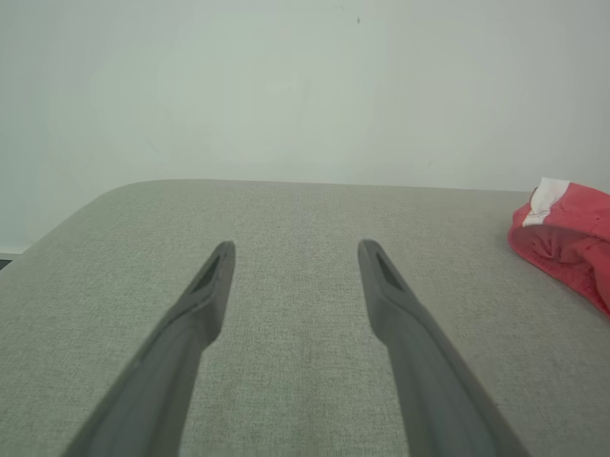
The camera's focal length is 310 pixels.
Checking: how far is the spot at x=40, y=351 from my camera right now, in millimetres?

approximately 204 millimetres

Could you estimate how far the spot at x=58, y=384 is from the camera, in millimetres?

approximately 185 millimetres

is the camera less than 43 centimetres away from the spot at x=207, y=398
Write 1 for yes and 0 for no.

1

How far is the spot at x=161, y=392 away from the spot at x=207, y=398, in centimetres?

approximately 15.1 centimetres

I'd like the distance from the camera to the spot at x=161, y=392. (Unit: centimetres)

approximately 5.7 centimetres

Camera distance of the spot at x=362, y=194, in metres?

approximately 0.442 metres

